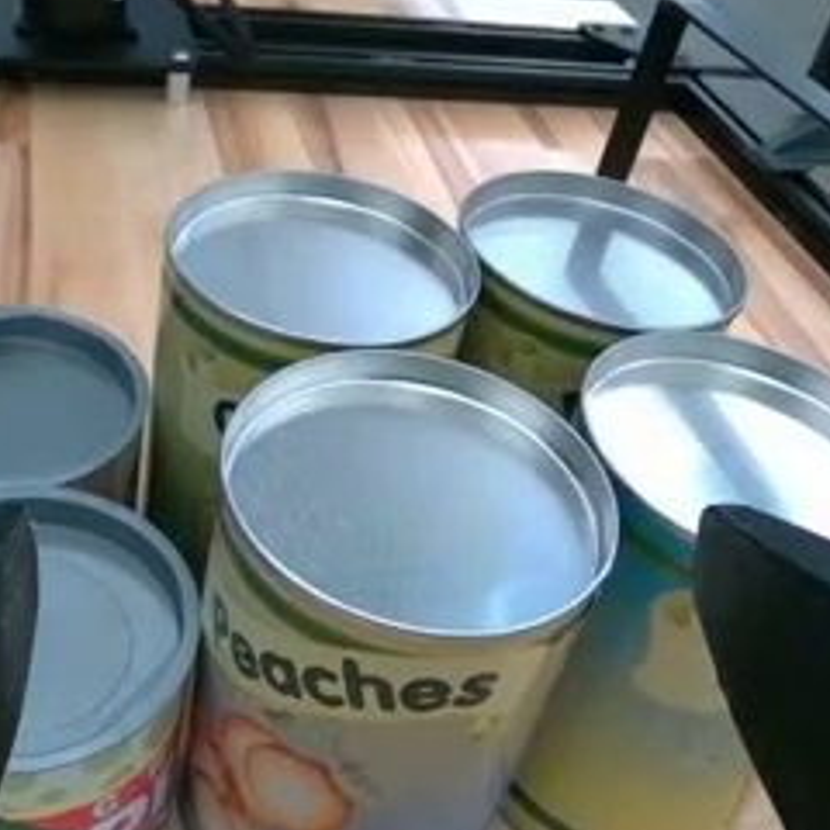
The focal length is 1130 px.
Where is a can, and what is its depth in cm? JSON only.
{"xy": [382, 658], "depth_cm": 16.9}
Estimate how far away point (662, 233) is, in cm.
27.4
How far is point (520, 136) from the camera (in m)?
0.634
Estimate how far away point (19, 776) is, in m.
0.187
